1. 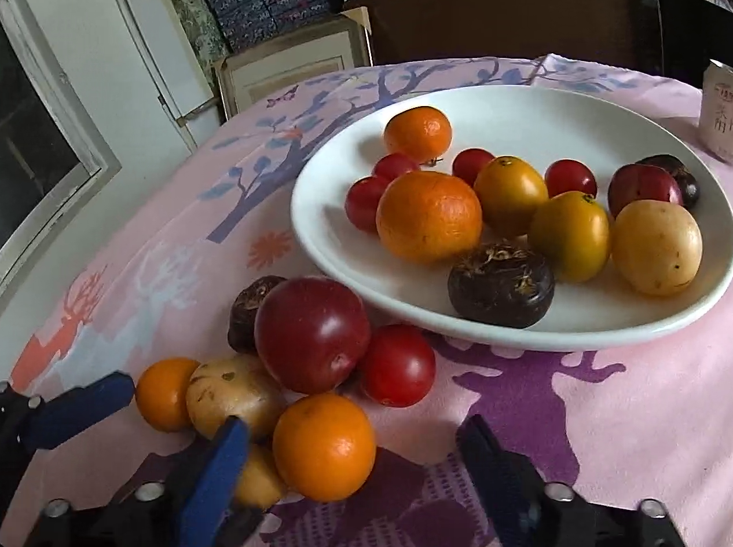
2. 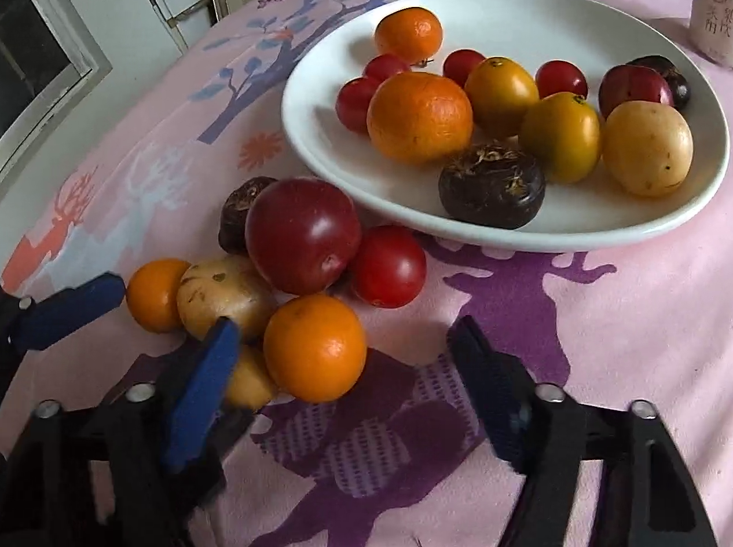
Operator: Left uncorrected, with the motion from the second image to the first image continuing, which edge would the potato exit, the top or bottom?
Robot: Bottom.
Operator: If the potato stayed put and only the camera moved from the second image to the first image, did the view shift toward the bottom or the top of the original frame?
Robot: The top.
